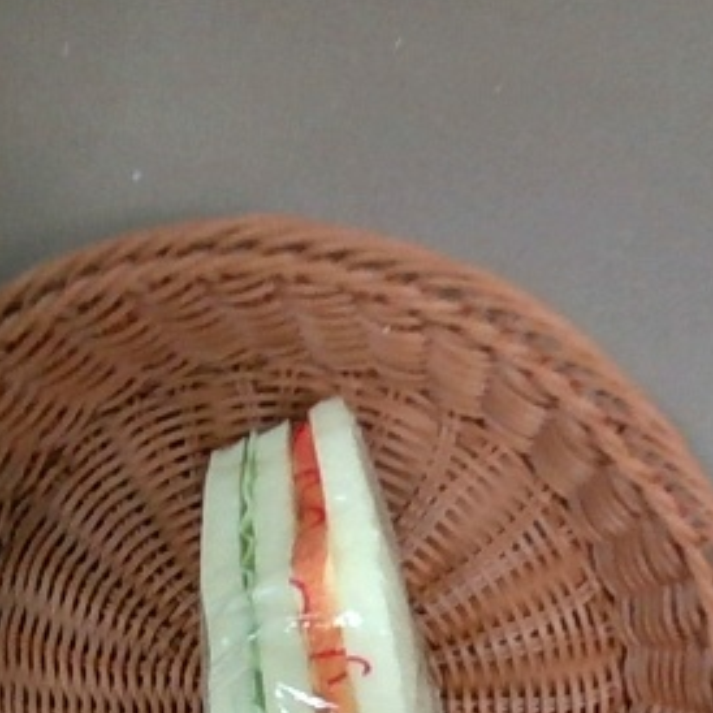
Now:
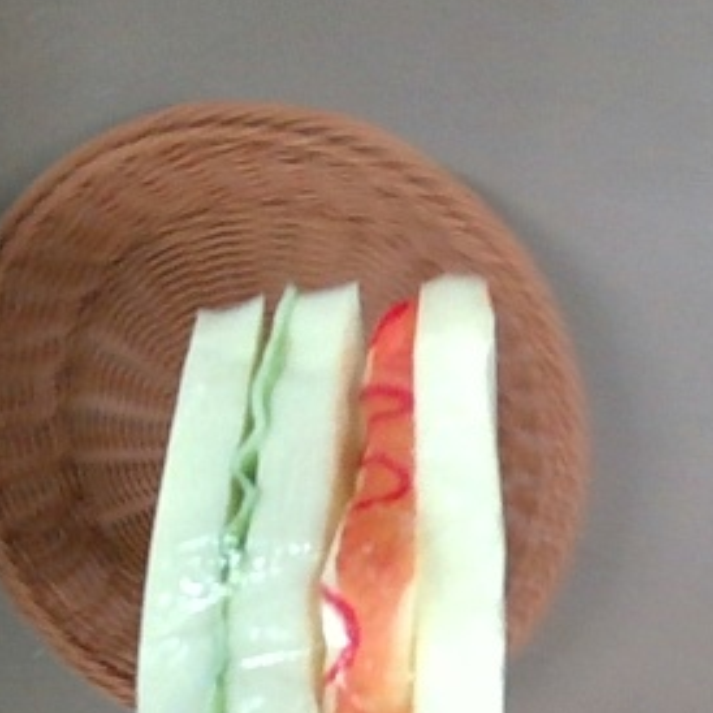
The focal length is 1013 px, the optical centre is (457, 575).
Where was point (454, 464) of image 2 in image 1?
moved
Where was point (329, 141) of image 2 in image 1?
[481, 313]
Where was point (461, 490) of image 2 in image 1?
moved
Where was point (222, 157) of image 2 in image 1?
[307, 301]
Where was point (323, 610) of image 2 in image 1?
moved
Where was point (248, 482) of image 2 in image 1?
moved
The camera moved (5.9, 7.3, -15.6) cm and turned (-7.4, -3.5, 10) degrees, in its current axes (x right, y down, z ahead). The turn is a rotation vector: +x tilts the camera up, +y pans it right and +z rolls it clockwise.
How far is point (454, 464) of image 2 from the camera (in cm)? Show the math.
Same point in image 1: it moved, so can't triangulate
Estimated depth: about 13.8 cm
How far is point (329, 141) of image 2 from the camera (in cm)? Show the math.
Same point in image 1: (481, 313)
Lens distortion: small
Corrected for the turn = (481, 313) rotated by (7.4, 3.5, -10) degrees = (485, 162)
Parallax in x = 485 - 329 = 156 px
Pixels from centre = 485 - 457 = 28 px
Depth = (focal length * move right - pixels from centre * move ahead) / parallax = (1013 * 5.9 - 28 * (-15.6)) / 156 = (5976.7 - (-436.8)) / 156 = 6413.5 / 156 = 41.1 cm
